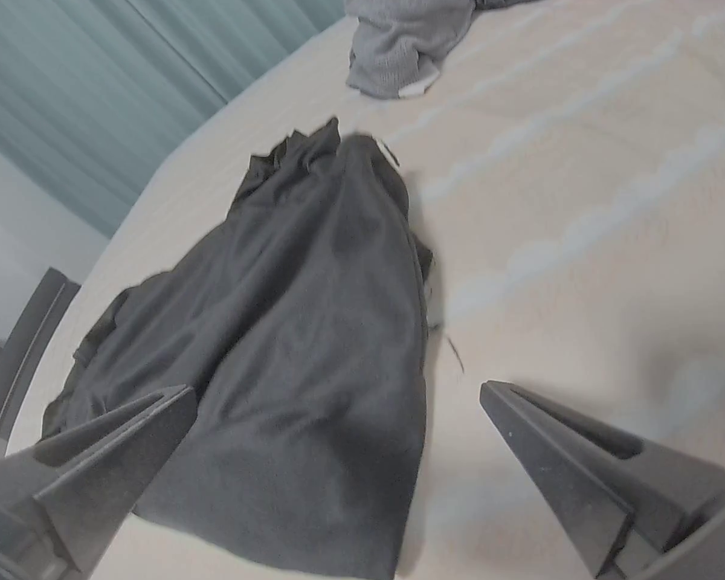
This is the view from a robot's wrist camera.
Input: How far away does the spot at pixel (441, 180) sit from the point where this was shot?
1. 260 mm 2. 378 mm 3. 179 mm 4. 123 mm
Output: 3
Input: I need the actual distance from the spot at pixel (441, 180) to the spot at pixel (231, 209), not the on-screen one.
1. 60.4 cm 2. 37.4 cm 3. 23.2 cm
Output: 3
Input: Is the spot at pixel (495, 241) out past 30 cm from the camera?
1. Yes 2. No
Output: 2
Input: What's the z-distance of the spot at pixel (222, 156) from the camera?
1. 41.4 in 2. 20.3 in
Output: 2
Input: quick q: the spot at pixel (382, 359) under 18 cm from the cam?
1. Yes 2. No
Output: 1
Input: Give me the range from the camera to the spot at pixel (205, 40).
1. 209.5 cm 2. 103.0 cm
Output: 2
